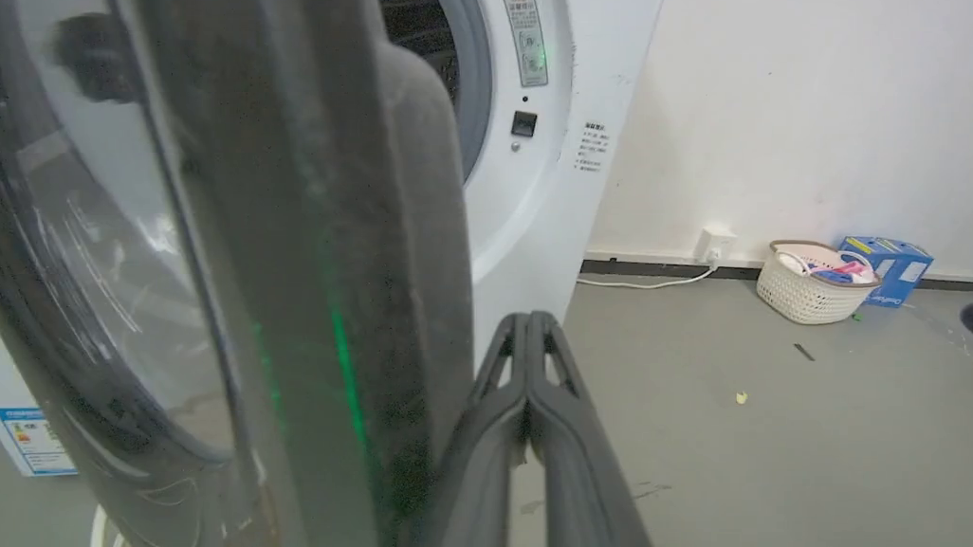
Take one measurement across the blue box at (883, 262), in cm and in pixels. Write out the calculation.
Actual size: about 21.6 cm
Endpoints: (877, 305), (887, 238)
Size in the image = sqrt((887 - 877)^2 + (305 - 238)^2) = 68 px
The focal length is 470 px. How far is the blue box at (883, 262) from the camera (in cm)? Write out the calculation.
Depth = focal length * actual size / size in the image = 470 * 21.6 / 68 = 149.3 cm
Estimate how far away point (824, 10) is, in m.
0.993
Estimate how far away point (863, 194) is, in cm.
134.0
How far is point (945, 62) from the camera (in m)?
1.140
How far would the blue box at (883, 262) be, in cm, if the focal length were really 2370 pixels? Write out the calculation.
Depth = focal length * actual size / size in the image = 2370 * 21.6 / 68 = 752.8 cm
